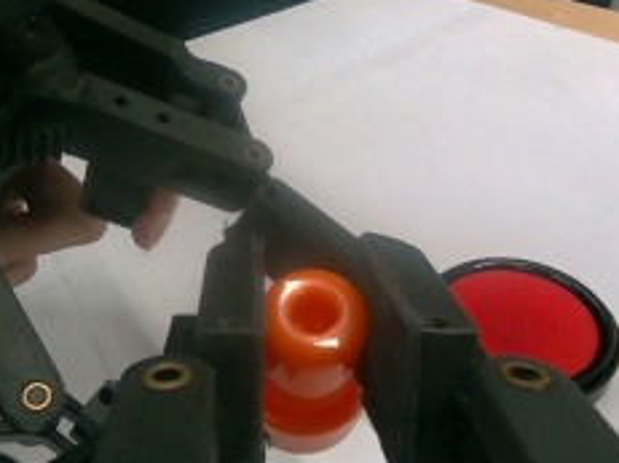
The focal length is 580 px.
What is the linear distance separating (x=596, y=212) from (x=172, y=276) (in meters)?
0.197

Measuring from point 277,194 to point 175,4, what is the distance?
1.627 ft

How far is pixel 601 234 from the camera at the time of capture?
10.53 inches

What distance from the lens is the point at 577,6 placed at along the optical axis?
524mm

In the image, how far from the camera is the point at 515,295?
225 mm

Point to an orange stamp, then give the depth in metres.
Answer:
(309, 333), 0.087 metres

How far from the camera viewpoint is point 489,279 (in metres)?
0.232

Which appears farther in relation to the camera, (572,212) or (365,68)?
(365,68)

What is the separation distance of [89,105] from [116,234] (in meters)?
0.186

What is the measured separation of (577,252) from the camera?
0.258 m

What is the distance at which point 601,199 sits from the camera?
0.287 m

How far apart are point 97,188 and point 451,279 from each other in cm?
14.3

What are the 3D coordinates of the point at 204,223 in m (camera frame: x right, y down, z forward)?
(-0.054, -0.004, 0.297)

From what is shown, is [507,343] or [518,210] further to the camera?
[518,210]

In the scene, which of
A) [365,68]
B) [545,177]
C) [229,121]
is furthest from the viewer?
[365,68]

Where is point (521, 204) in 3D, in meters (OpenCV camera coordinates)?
(0.100, -0.013, 0.288)

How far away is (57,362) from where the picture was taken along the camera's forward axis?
229 millimetres

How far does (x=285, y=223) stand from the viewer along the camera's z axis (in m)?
0.137
